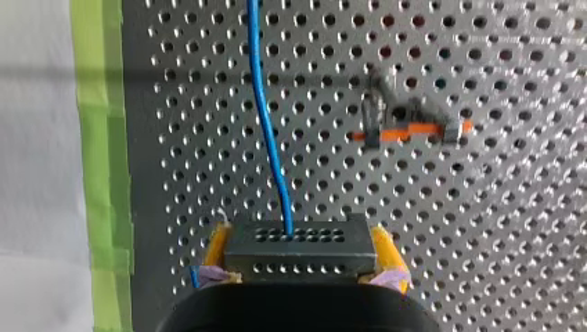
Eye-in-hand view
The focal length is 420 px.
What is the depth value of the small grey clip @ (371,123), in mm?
It's about 155 mm away.
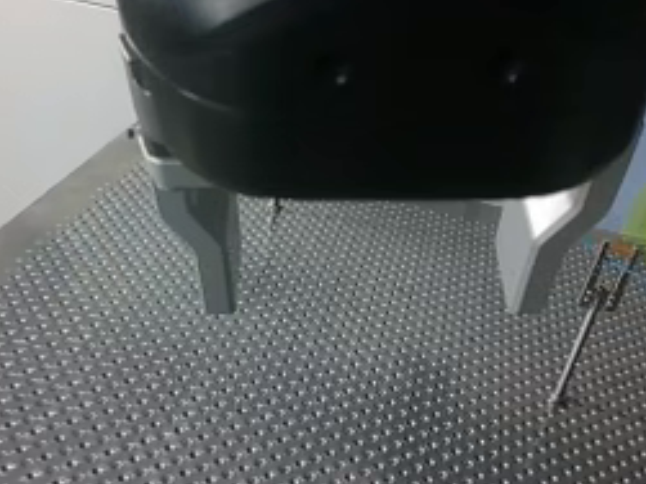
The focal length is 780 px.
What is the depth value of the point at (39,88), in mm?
It's about 1675 mm away.
